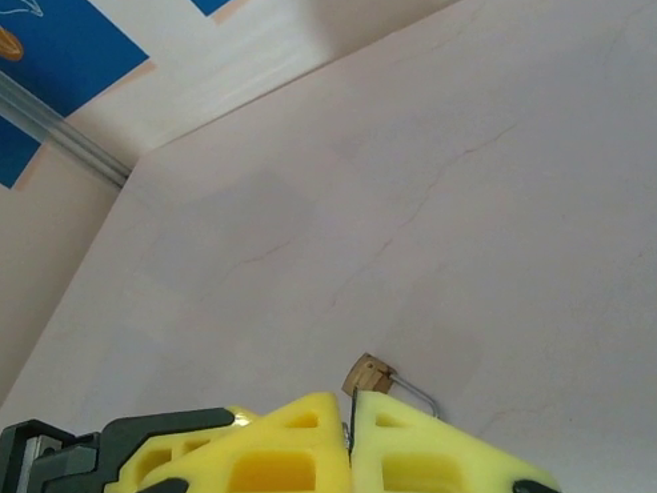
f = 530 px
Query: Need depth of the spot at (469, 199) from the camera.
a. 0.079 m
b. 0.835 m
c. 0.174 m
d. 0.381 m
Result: d
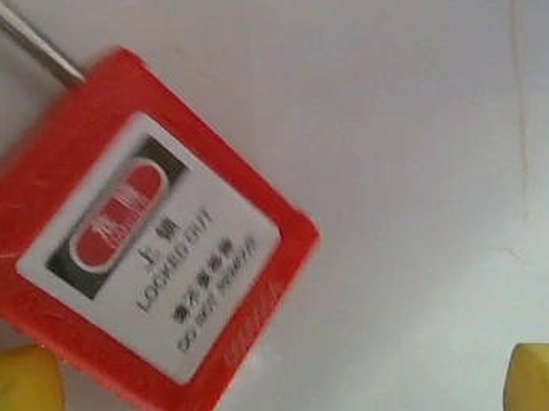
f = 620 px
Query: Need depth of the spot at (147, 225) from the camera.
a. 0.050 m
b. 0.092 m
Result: b
